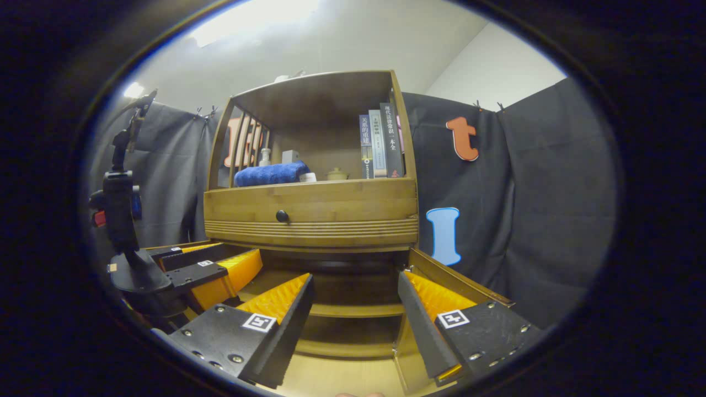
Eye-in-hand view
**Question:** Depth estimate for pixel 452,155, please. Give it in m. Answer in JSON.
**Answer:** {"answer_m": 0.723}

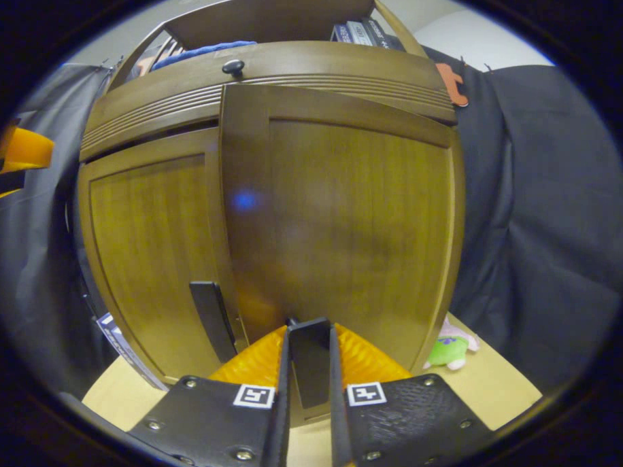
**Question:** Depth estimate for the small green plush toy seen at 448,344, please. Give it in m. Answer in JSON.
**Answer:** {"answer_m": 0.391}

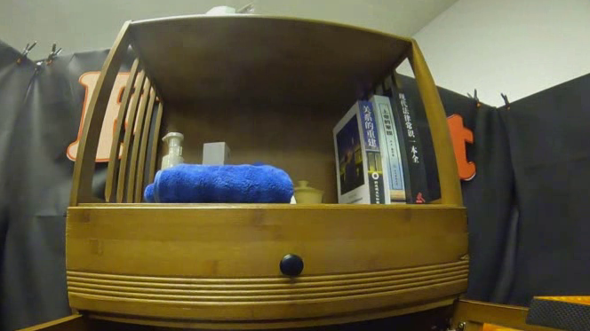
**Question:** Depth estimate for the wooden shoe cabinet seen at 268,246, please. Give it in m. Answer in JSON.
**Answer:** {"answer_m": 0.286}

